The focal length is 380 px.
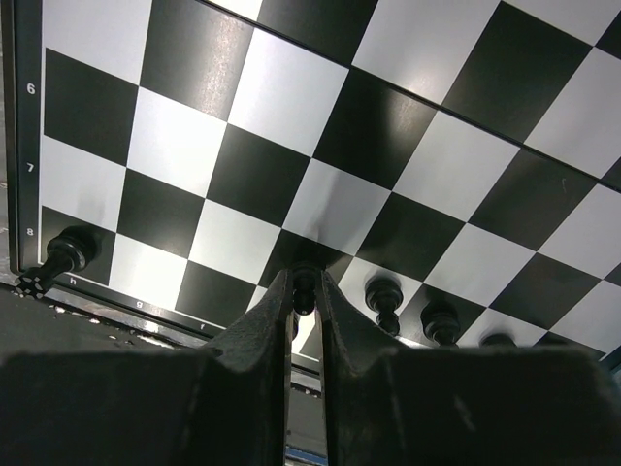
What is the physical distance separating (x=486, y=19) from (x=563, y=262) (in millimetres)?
96

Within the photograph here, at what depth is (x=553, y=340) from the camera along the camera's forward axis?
0.168 metres

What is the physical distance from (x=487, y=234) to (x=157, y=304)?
146 millimetres

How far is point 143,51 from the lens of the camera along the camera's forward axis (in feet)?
0.397

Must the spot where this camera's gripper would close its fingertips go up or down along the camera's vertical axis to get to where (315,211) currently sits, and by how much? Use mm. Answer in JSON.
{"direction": "up", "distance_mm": 27}

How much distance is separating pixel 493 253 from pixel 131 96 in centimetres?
14.5

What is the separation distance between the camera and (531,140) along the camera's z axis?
125 mm

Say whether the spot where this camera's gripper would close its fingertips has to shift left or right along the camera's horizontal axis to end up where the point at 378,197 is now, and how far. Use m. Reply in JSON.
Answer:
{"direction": "right", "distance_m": 0.028}

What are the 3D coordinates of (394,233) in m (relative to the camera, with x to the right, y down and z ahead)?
(0.033, 0.000, 0.147)

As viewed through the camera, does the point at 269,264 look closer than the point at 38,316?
Yes

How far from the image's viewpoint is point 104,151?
14.0 centimetres

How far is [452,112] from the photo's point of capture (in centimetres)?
12.2

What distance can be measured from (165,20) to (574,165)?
0.142m

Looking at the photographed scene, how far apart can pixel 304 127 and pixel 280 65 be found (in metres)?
0.021

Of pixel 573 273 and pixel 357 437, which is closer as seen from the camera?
pixel 357 437

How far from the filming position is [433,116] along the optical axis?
12.3 centimetres

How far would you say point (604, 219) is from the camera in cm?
13.7

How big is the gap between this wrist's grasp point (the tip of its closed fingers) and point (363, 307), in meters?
0.034

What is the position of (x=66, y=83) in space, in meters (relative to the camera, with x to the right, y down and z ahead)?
(-0.083, -0.051, 0.128)

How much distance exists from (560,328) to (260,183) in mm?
144

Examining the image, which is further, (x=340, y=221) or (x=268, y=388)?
(x=340, y=221)

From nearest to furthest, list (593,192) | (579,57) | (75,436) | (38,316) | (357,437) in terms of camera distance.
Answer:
(75,436) → (357,437) → (579,57) → (593,192) → (38,316)

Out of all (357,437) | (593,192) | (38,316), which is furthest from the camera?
(38,316)

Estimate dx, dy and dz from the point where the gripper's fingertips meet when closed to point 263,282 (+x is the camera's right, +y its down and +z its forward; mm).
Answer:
(-17, 3, 15)

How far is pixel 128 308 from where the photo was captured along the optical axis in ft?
0.590

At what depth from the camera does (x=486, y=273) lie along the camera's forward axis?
0.153m

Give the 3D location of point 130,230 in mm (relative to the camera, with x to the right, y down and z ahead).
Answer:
(-74, -1, 157)
